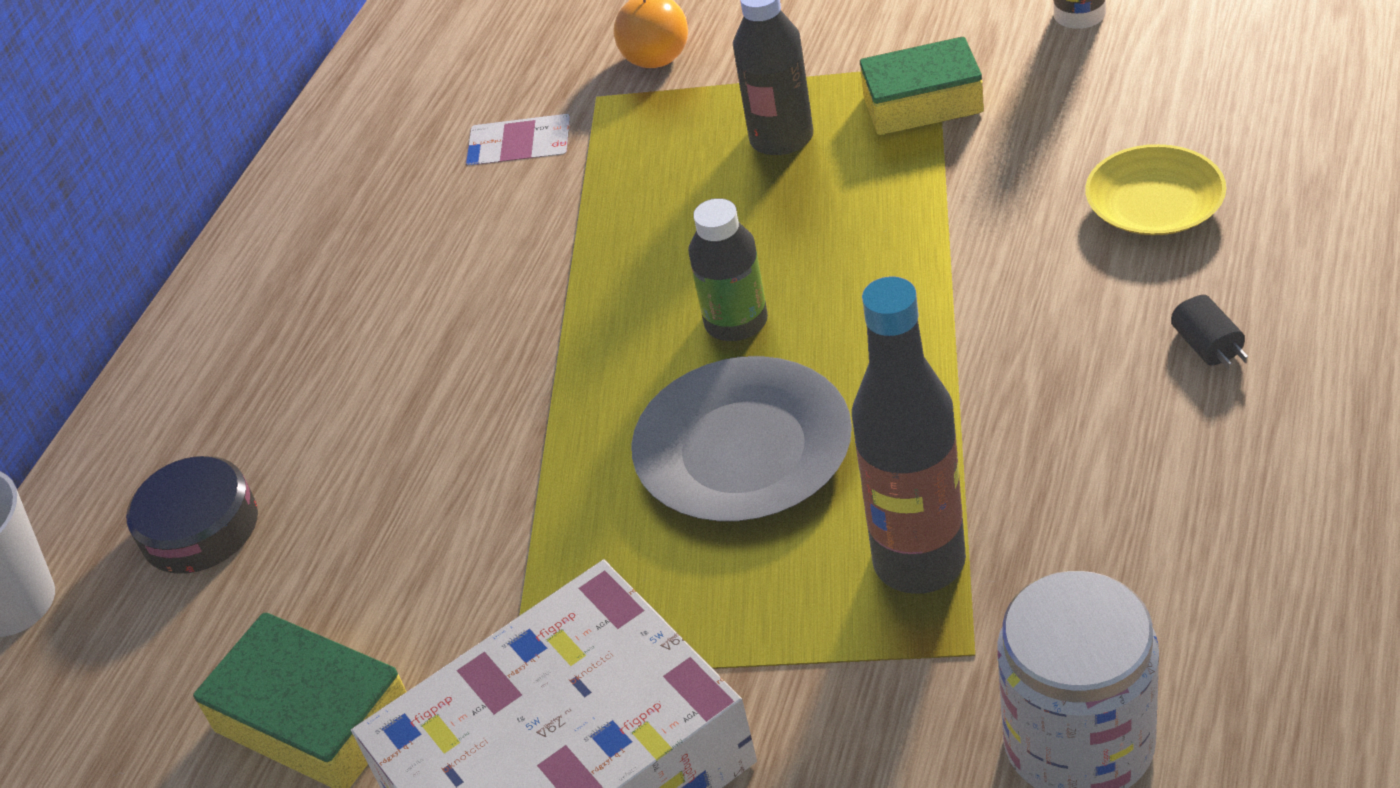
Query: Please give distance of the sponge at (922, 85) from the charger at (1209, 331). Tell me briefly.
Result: ~0.34 m
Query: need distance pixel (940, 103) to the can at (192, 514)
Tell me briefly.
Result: 0.66 m
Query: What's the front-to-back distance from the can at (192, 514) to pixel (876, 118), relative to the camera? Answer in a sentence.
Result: Pixel (876, 118) is farther by 0.21 m.
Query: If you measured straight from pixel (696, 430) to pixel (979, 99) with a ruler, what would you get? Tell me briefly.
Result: Looks like 0.39 m.
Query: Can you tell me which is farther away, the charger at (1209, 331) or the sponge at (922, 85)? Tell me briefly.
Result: the sponge
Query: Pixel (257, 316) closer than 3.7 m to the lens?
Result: yes
